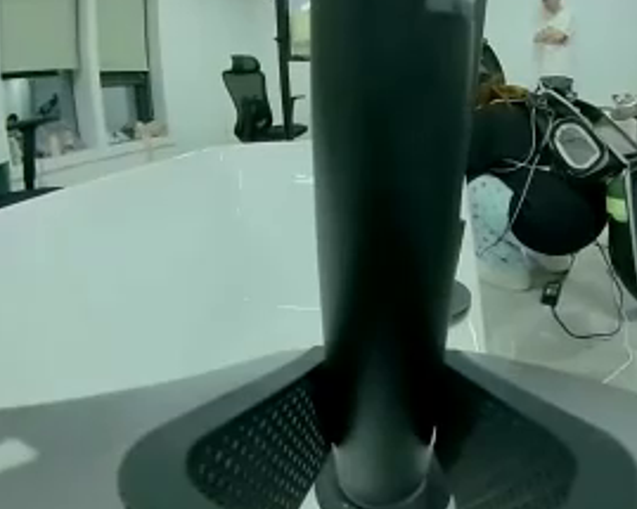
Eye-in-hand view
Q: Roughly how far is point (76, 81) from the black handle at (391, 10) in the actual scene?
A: 12.8 ft.
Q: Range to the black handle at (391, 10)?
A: 0.2 ft.
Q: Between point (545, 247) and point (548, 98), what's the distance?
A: 1.5 ft.
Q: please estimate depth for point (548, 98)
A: 2.8 ft.
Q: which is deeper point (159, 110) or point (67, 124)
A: Point (159, 110).
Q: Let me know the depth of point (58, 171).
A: 9.1 ft.
